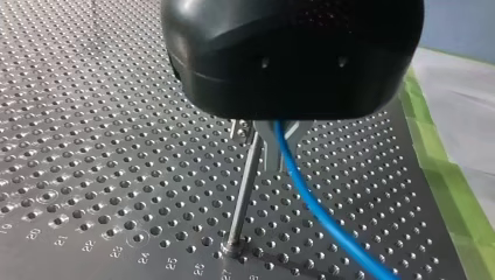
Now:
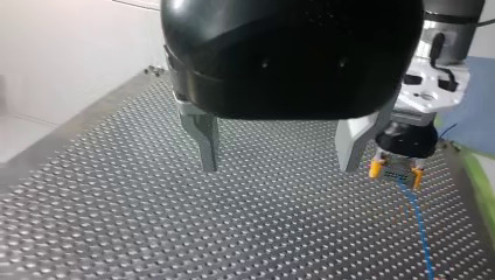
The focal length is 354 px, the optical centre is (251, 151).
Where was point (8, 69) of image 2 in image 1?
out of view
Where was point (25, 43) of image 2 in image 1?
out of view
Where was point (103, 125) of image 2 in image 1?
out of view
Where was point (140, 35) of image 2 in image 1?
out of view
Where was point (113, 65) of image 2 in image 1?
out of view
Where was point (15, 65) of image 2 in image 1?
out of view
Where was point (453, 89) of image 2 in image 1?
out of view
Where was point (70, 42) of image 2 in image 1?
out of view
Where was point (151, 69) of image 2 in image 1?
out of view
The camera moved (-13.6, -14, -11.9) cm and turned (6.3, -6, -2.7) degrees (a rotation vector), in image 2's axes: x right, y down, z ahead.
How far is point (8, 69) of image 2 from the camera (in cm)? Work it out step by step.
In image 1: out of view, so can't triangulate
Estimated depth ≈ 166.4 cm
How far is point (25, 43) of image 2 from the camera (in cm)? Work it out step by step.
In image 1: out of view, so can't triangulate
Estimated depth ≈ 156.4 cm
